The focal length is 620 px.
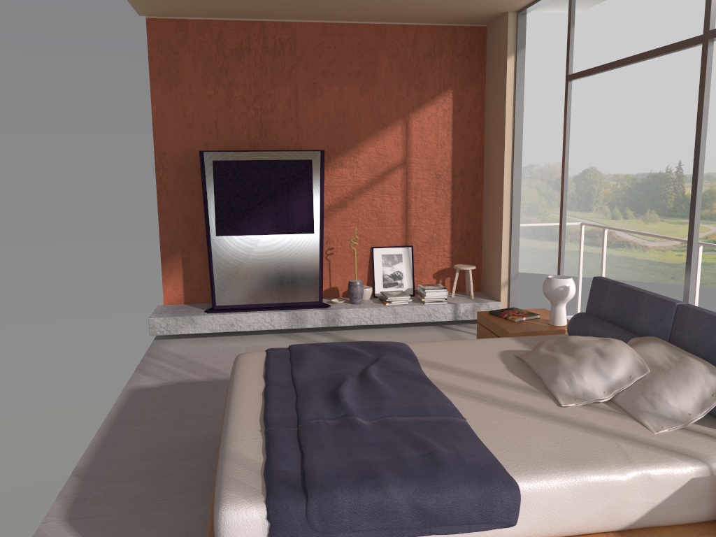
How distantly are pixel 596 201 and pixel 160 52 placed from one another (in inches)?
740

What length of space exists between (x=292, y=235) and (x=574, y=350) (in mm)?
3550

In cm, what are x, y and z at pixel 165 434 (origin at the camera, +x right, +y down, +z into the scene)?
(-124, 106, 398)

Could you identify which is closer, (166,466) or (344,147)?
(166,466)

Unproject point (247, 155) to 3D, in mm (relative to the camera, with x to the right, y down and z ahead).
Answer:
(-1073, -1100, 6042)

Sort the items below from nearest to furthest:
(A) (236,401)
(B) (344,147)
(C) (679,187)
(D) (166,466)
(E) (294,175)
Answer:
(A) (236,401) → (D) (166,466) → (E) (294,175) → (B) (344,147) → (C) (679,187)

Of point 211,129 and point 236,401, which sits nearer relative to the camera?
point 236,401

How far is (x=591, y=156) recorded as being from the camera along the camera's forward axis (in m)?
21.7

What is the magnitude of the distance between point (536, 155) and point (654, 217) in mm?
4585

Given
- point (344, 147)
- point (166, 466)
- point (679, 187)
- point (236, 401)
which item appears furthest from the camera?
point (679, 187)

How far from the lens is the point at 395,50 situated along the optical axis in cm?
648

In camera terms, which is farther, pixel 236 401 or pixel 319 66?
pixel 319 66

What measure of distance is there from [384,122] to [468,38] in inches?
49.4

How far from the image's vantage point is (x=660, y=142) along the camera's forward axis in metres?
20.6

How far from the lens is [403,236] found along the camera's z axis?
6.81m

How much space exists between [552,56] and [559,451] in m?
22.0

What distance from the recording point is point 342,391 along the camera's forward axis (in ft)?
9.53

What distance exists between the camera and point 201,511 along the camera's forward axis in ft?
10.1

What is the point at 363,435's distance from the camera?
2517 millimetres

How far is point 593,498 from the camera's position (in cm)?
227

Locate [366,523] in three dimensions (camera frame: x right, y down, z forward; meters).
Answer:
(0.03, 0.87, 2.11)

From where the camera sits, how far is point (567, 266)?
22.7 metres

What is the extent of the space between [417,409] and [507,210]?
155 inches
